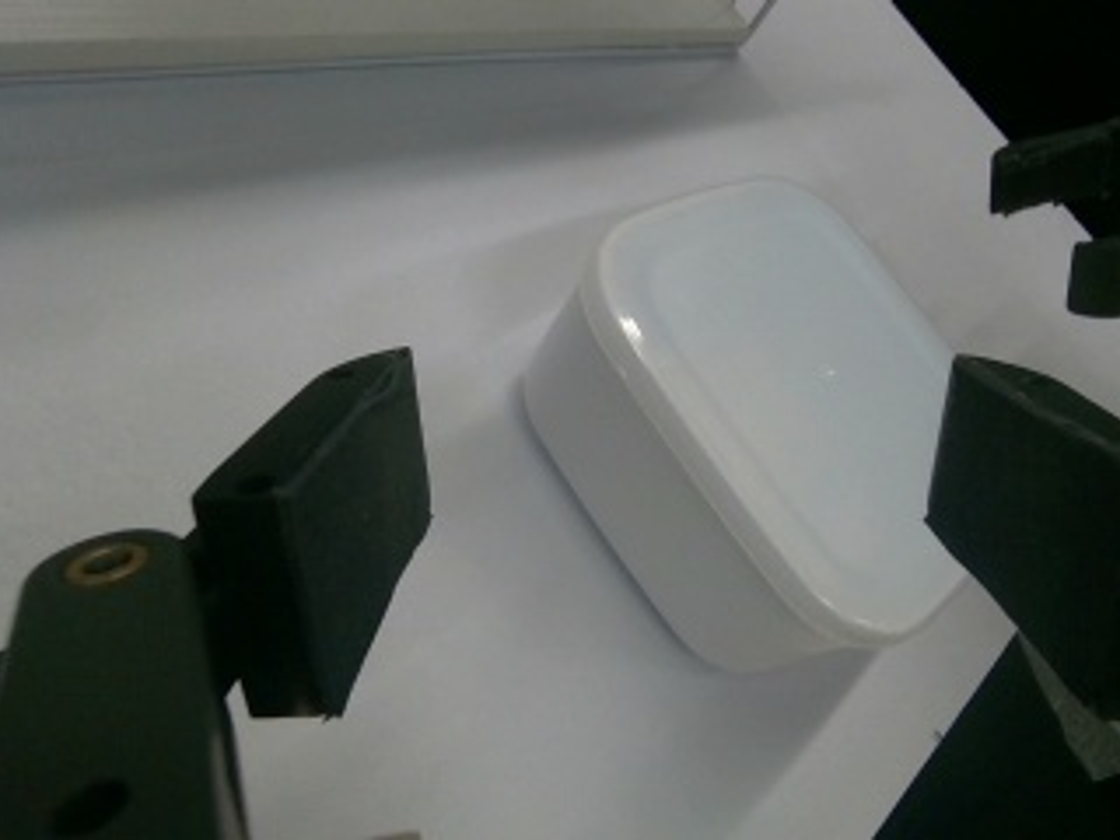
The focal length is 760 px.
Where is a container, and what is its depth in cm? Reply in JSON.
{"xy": [764, 404], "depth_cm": 18.4}
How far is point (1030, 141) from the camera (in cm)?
27.1
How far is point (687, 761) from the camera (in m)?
0.20
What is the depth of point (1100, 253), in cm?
21.0
